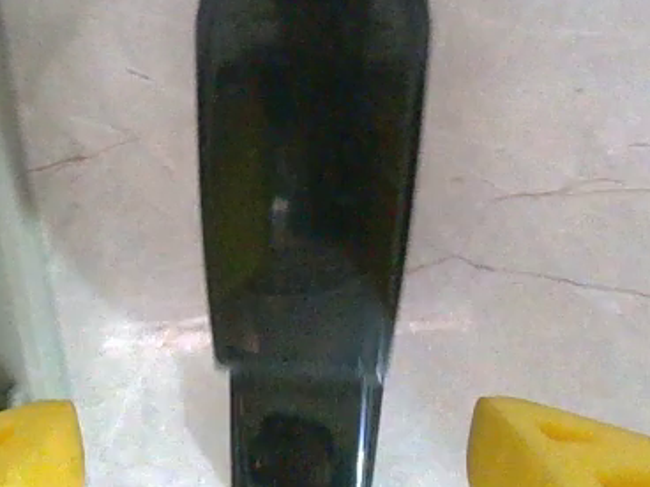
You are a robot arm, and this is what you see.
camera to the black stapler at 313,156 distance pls The black stapler at 313,156 has a depth from the camera of 83 mm.
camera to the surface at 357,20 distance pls The surface at 357,20 has a depth from the camera of 75 mm.
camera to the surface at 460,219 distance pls The surface at 460,219 has a depth from the camera of 149 mm.
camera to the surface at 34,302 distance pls The surface at 34,302 has a depth from the camera of 159 mm.
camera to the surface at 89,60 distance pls The surface at 89,60 has a depth from the camera of 135 mm.
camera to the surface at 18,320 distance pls The surface at 18,320 has a depth from the camera of 160 mm.
